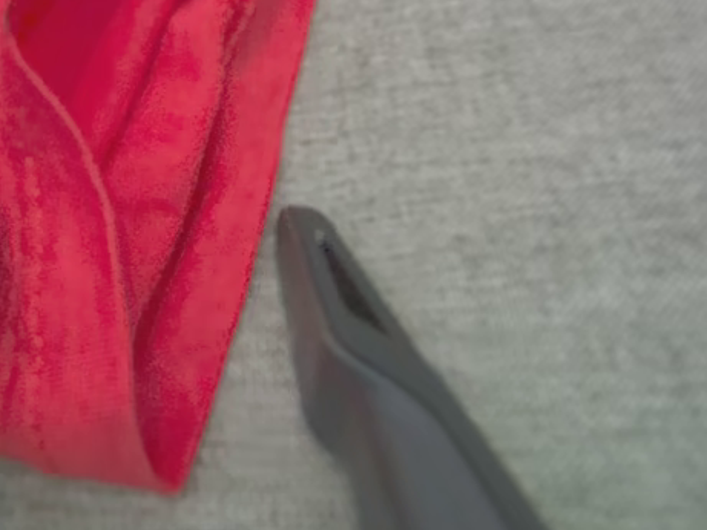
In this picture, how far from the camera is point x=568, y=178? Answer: 0.103 m
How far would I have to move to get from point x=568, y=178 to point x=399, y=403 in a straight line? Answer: 0.040 m
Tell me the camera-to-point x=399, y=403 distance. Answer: 0.080 m
